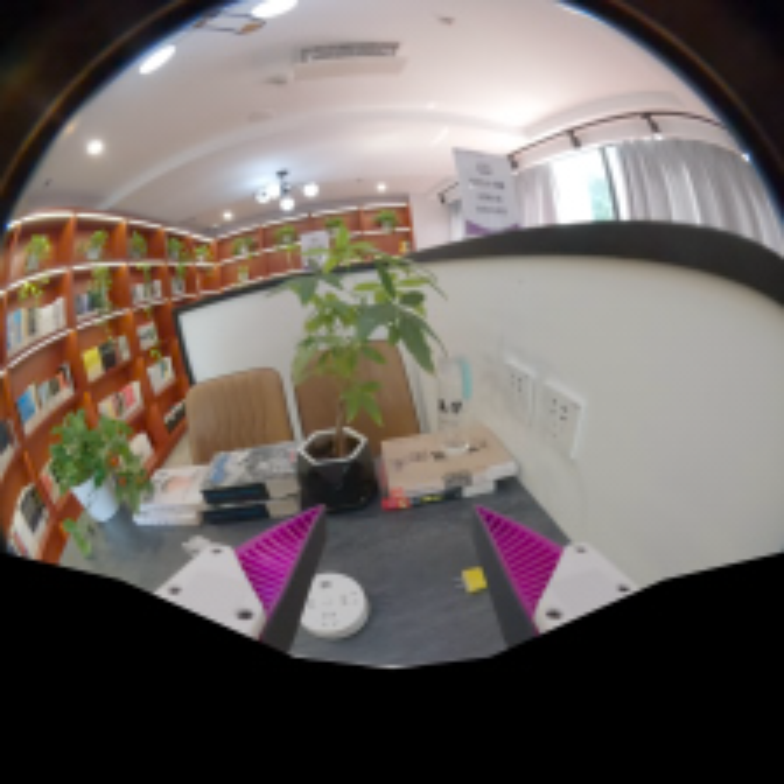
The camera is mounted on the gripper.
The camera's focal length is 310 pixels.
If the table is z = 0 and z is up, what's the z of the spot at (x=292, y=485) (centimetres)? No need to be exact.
It's 6 centimetres up.
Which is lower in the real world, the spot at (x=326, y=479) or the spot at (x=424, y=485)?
It's the spot at (x=424, y=485).
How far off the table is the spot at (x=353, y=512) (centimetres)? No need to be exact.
Its height is 0 centimetres.
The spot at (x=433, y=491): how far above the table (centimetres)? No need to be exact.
It's 3 centimetres up.
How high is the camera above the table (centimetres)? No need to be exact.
It's 40 centimetres up.
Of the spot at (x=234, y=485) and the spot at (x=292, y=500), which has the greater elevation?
It's the spot at (x=234, y=485).
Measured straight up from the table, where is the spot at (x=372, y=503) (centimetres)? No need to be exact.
Its height is 0 centimetres.
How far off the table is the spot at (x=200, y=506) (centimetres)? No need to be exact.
It's 4 centimetres up.
